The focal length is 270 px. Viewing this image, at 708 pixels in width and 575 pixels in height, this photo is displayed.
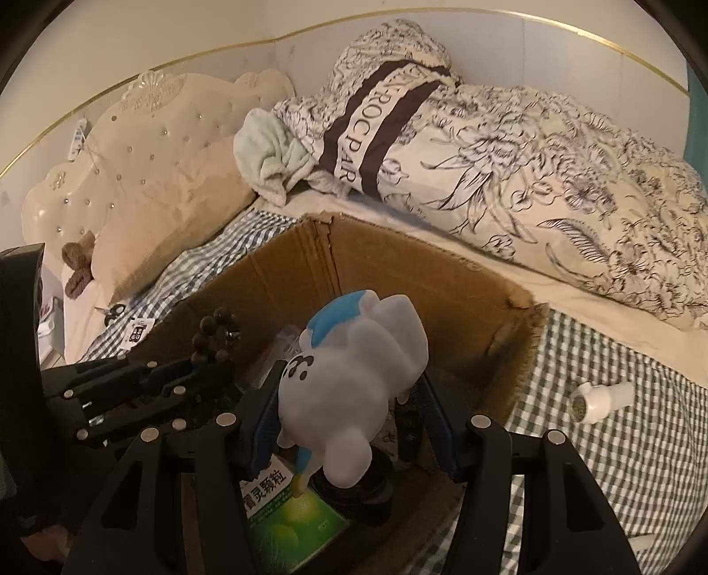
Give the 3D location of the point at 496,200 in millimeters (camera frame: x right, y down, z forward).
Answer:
(208, -140, 340)

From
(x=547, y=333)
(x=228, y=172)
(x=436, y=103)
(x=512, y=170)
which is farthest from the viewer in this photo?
(x=228, y=172)

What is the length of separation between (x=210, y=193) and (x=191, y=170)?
0.127m

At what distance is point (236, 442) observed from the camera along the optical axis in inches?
2.67

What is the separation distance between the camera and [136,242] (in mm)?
397

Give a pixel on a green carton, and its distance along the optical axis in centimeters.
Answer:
(287, 509), 13.8 centimeters

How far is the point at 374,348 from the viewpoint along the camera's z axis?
89mm

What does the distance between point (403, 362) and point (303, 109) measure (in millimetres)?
585

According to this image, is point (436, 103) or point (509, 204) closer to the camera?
point (509, 204)

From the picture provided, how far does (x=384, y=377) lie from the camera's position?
0.294 feet

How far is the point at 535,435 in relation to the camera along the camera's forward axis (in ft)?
0.702

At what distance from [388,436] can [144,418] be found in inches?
7.54

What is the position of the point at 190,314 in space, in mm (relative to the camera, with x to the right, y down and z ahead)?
(-136, 15, 200)

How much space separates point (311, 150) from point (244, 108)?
3.390 ft

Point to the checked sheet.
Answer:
[620,442]

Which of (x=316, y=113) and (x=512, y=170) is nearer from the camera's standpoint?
(x=512, y=170)

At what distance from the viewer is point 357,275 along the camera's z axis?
0.285 m

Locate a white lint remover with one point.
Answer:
(602, 400)

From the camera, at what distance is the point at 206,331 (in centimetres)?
14.8

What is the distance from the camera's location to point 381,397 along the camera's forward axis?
8.7 cm
